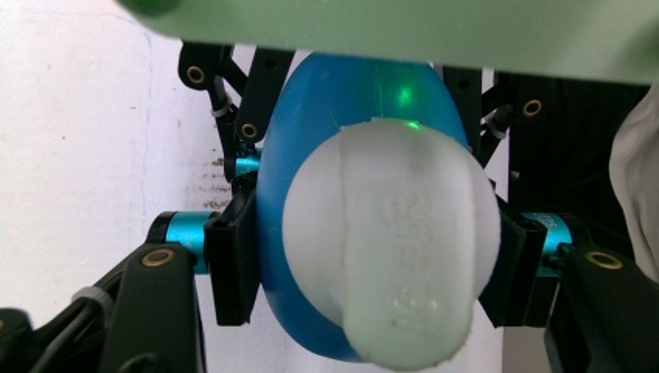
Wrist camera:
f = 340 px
1. The surface at (381, 254) to the surface at (361, 131), how far?
0.024 m
2. The surface at (303, 311) from the white cap @ (389, 249), distance?
0.040 m
3. How far does the camera sit from the white cap @ (389, 249)?
0.054 m
4. Need depth of the surface at (44, 100) from the camera.
0.269 m
5. the depth at the surface at (361, 131)?
0.065 m
6. Report the depth value at the surface at (303, 311).
0.084 m
